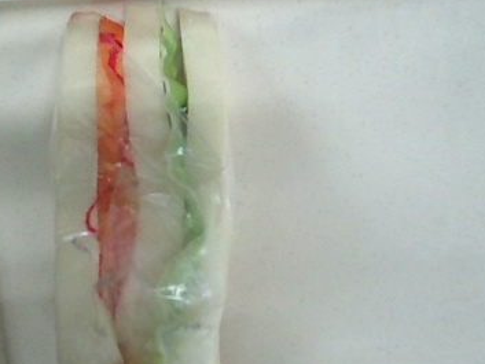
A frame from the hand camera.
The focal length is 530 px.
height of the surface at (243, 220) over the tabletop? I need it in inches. approx. 0.0 inches
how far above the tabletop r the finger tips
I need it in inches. approx. 1.9 inches
